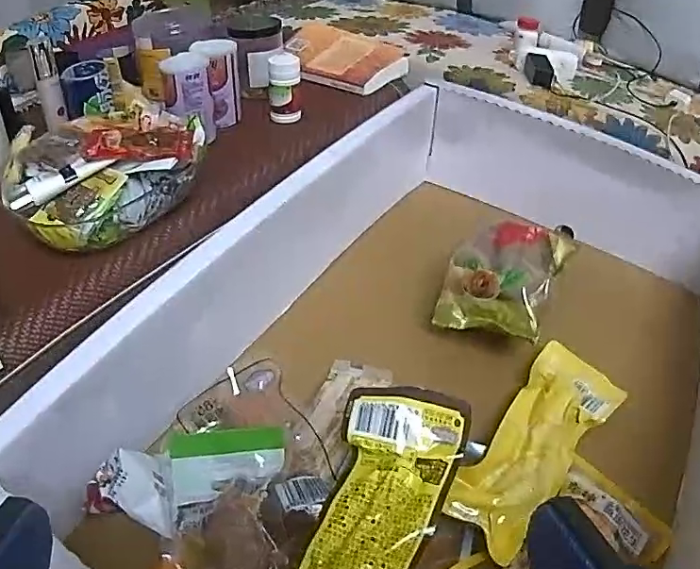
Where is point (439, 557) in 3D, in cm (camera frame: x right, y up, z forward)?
(4.7, -13.4, 26.7)

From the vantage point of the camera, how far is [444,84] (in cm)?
49.9

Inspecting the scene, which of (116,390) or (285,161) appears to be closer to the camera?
(116,390)

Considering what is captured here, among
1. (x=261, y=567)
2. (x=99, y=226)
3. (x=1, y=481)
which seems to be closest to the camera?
(x=1, y=481)

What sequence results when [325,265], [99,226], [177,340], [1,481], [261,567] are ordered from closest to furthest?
[1,481], [261,567], [177,340], [325,265], [99,226]

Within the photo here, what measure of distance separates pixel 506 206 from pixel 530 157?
56 mm

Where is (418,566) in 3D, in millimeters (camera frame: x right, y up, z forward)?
(37, -138, 264)

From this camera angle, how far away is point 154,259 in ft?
1.877

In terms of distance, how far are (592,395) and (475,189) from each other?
24.5 cm

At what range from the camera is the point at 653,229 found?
17.87 inches

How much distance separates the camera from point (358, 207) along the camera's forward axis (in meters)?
0.452

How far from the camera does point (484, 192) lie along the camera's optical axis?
0.530 meters

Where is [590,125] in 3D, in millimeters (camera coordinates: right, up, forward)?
(406, 270, 900)

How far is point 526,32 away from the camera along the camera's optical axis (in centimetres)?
106.8

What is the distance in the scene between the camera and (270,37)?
2.690ft

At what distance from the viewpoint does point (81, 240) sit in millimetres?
558

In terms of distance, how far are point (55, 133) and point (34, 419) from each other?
0.492 metres

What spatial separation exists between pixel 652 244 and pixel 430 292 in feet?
0.692

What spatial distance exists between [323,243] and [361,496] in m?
0.199

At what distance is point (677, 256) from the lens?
0.451 meters

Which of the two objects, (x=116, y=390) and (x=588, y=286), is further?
(x=588, y=286)

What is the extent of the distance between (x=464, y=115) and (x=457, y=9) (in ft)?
3.364

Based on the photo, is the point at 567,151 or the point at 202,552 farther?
the point at 567,151
